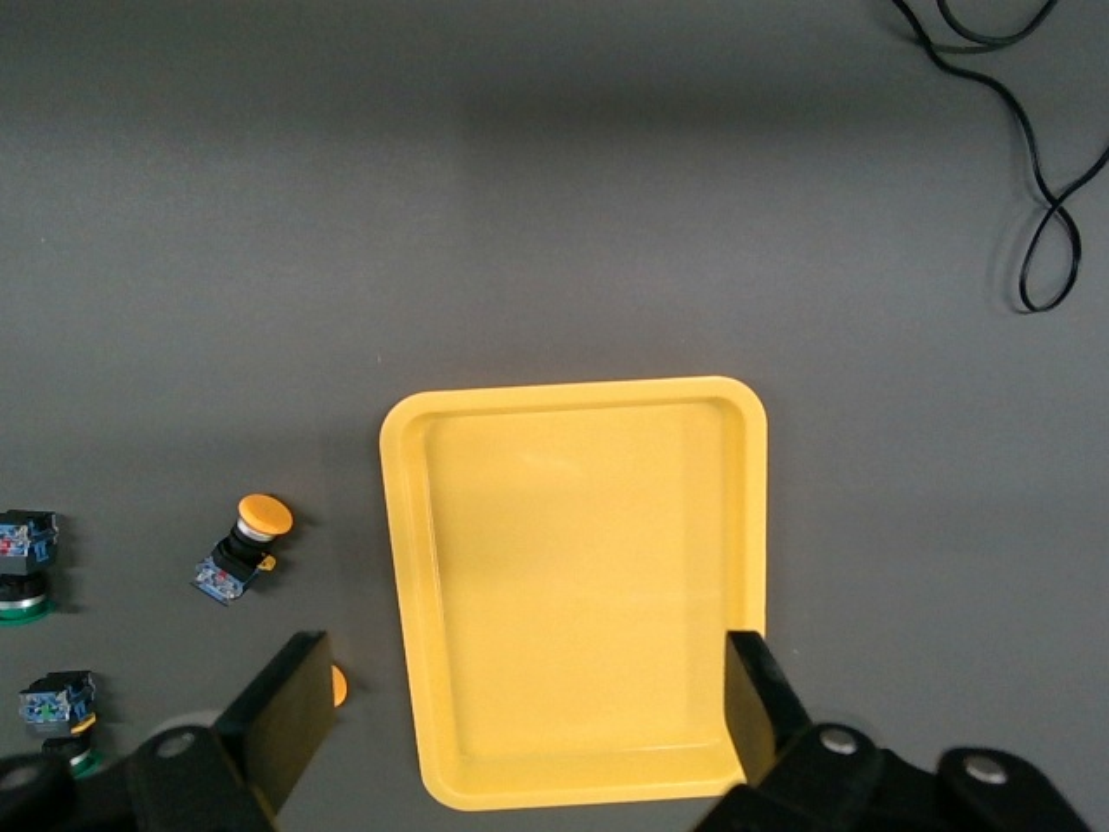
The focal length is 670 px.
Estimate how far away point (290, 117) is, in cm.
44.0
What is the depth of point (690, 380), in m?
0.449
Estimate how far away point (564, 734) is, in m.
0.535
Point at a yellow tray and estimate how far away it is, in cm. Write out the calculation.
Location: (572, 591)
Edge pixels: (398, 604), (767, 584)
Apparent size = √((767 − 398)² + (604 − 584)²) = 370 px
Real size ≈ 26.4 cm
Distance = focal length × real size / apparent size = 670 × 26.4 / 370 = 47.8 cm
